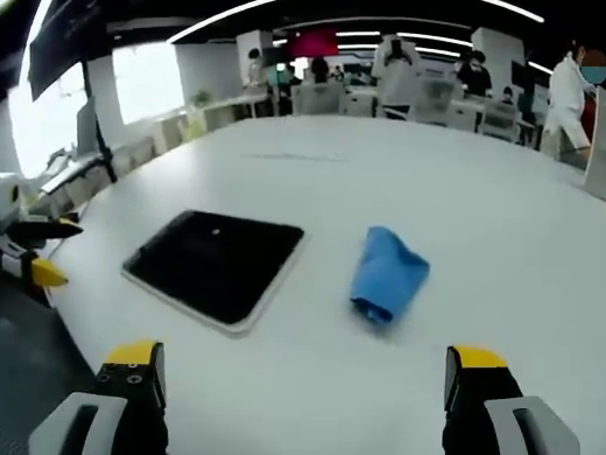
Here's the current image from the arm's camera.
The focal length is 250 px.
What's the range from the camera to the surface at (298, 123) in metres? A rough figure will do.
Roughly 1.0 meters.
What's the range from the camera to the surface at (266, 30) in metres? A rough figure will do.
Roughly 4.8 meters.
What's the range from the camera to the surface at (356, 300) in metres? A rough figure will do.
Roughly 0.2 meters.
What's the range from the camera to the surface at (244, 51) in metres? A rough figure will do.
Roughly 5.1 meters.
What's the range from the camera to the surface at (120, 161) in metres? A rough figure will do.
Roughly 3.7 meters.
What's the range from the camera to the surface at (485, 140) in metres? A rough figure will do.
Roughly 0.8 meters.
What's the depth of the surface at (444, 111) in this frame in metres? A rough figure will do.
Roughly 1.7 meters.
